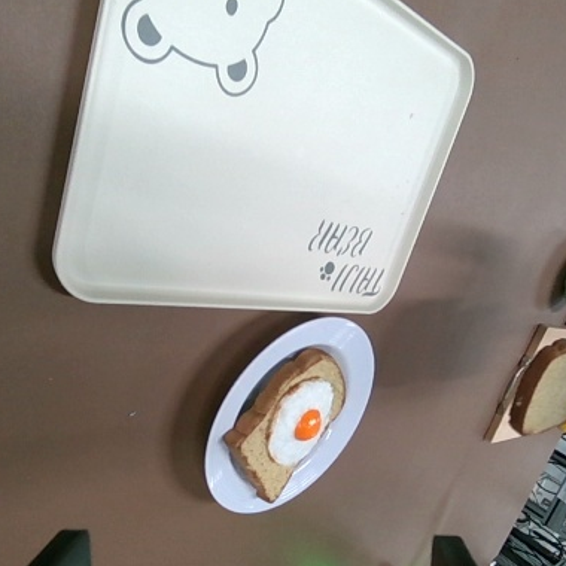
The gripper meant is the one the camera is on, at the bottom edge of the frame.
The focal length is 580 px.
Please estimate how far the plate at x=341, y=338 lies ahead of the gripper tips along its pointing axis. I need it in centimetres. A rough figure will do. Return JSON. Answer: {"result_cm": 41}
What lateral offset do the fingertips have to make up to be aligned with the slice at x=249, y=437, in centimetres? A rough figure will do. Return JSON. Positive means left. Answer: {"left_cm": 3}
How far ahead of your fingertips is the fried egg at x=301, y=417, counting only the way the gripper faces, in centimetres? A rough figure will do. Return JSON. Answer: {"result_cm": 37}
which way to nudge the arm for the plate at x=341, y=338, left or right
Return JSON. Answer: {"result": "right"}
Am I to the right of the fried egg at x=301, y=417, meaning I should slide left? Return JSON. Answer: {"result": false}
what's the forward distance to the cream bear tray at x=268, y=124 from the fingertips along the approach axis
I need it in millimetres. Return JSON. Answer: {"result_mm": 286}
